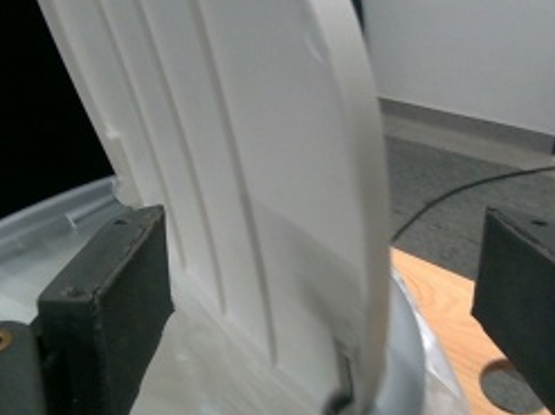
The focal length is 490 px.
### Do you think the lid near (255, 111) or pixel (284, 366) is closer to the camera?
That would be the lid near (255, 111).

### What's the distance from my viewpoint to pixel (405, 342) in m?
Depth: 0.133 m.

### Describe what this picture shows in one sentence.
A close-up from between two dark gripper fingers shows an upright white ridged plastic panel with a rounded edge, in front of a light wooden board, a black cable and a grey floor.

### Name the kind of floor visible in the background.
A speckled grey floor

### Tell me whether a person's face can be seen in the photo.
No, there is no face in the photo.

### camera-to-pixel (194, 37) minus camera-to-pixel (356, 180) in m?
Approximately 0.030 m.

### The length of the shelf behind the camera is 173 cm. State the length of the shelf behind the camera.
The shelf behind the camera is 173 cm long.

### please estimate depth for pixel (194, 5)
Use m.
Around 0.105 m.

